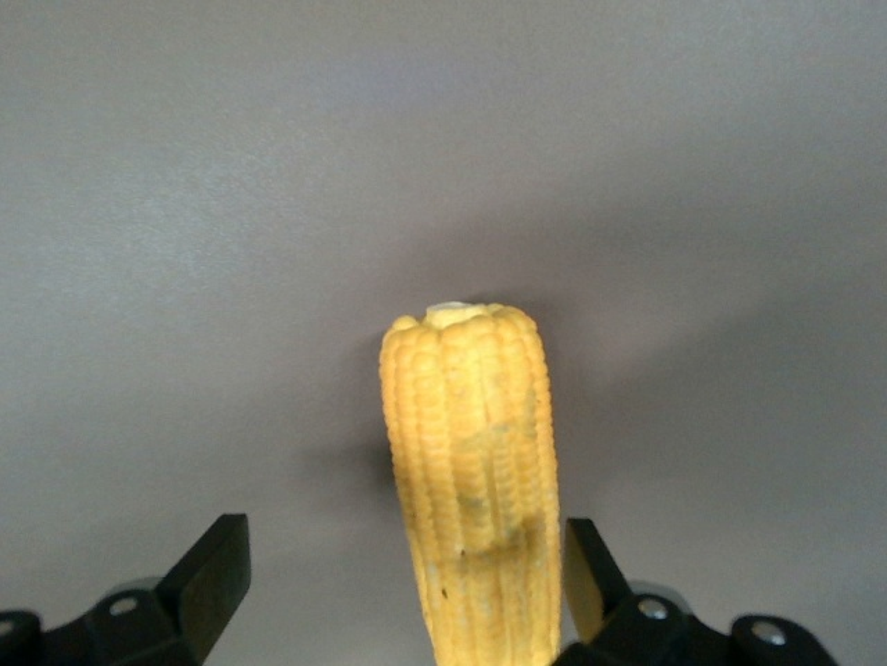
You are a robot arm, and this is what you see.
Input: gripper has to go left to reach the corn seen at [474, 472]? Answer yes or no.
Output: no
